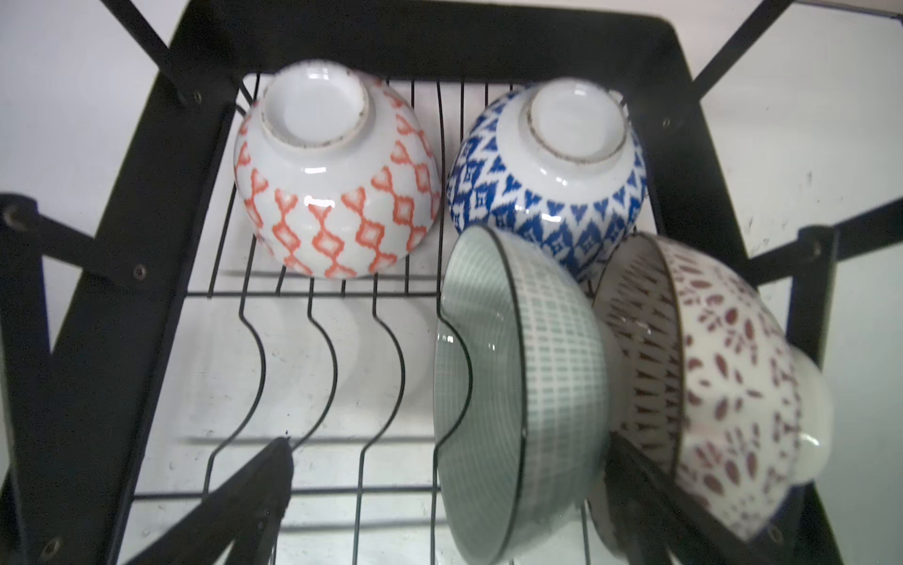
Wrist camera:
the dish rack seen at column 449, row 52 lateral offset from the jaws (centimetres; count right as positive):
-0.2
the dish rack depth along approach from the gripper tips (centimetres):
21.8
